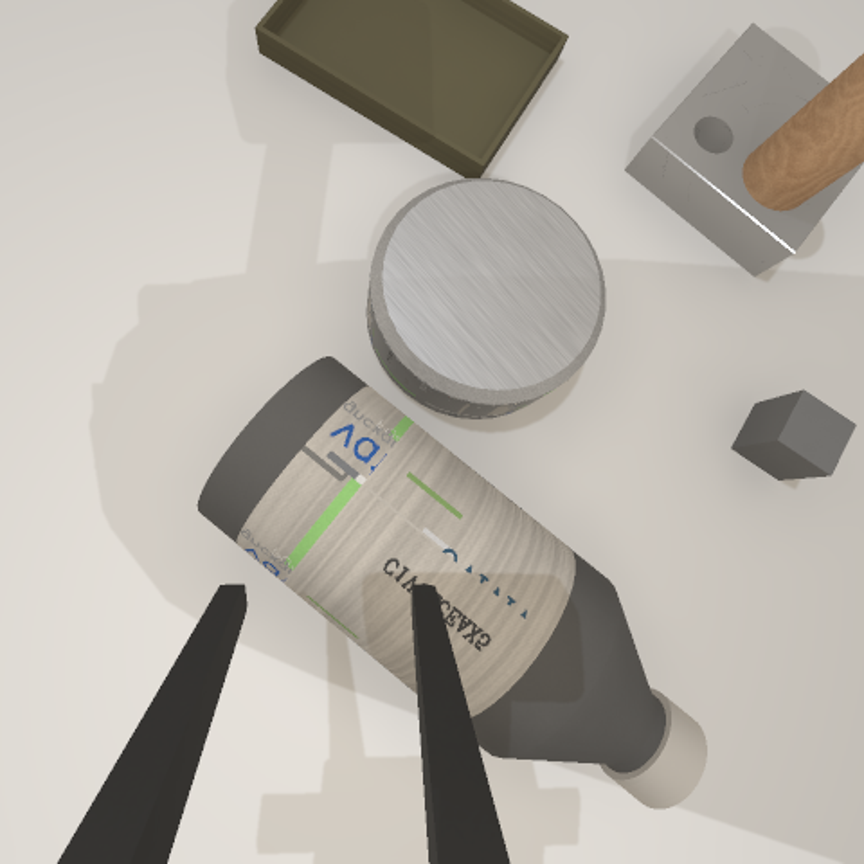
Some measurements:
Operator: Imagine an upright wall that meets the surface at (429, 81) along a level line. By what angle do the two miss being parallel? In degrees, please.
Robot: 90
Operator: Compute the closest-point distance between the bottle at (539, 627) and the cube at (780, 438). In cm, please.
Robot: 9
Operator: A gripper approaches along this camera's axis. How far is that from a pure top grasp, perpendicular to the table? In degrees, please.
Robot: 14
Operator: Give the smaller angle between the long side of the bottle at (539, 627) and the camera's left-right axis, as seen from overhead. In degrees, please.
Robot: 38
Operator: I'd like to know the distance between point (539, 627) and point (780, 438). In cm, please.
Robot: 13
